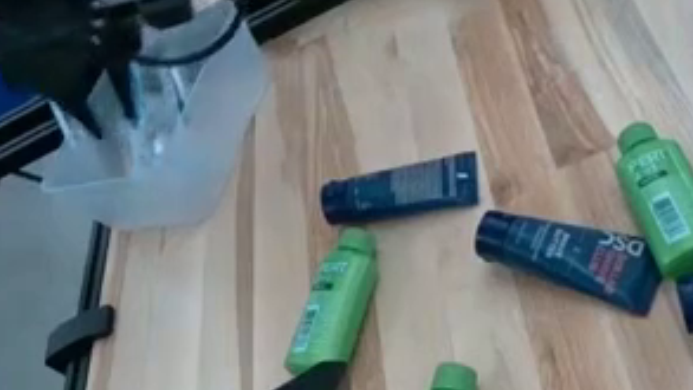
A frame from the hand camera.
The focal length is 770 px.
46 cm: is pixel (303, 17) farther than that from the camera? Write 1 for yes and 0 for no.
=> 1
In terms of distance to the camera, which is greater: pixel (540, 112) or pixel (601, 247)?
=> Pixel (540, 112).
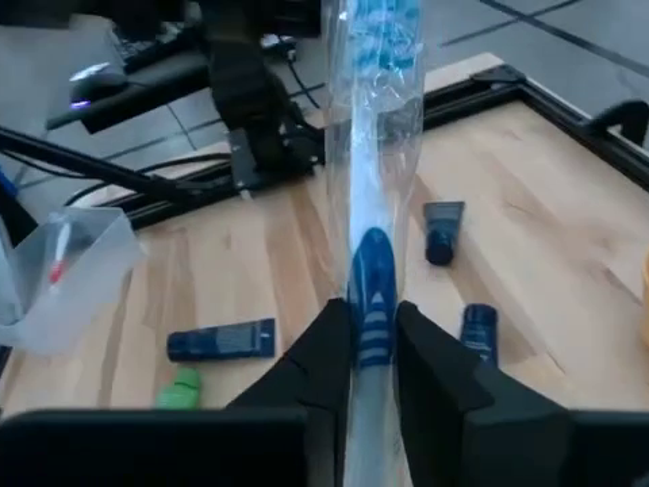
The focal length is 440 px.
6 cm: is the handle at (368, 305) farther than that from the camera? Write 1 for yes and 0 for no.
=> 1
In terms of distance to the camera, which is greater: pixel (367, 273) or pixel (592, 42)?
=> Pixel (592, 42).
